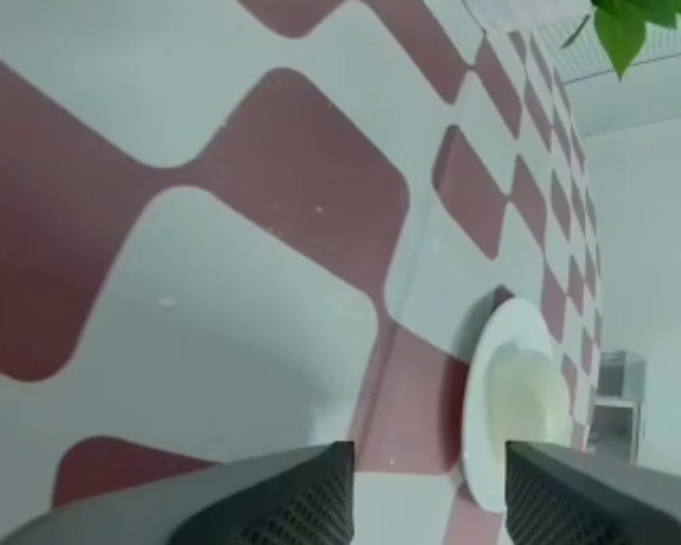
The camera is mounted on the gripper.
Query: dist the point at (669, 427) to the point at (414, 310) (centimetres)?
Result: 315.3
Query: Which has the larger depth value, the point at (656, 138) or the point at (264, 54)?
Result: point at (656, 138)
Query: What's the depth to the point at (522, 5) (centimetres)?
Result: 18.8
Query: How long would a straight line from the point at (656, 138) to the point at (527, 293) be (centimetres)?
Result: 225.2
